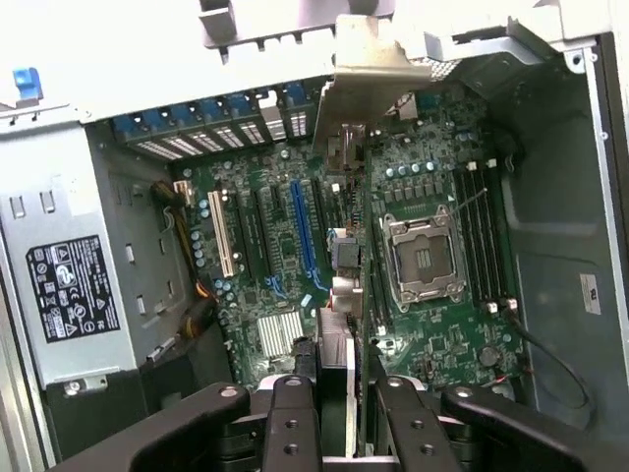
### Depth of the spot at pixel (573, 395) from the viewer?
334mm.

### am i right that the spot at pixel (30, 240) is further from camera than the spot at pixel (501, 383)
Nope.

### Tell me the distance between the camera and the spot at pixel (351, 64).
90mm.

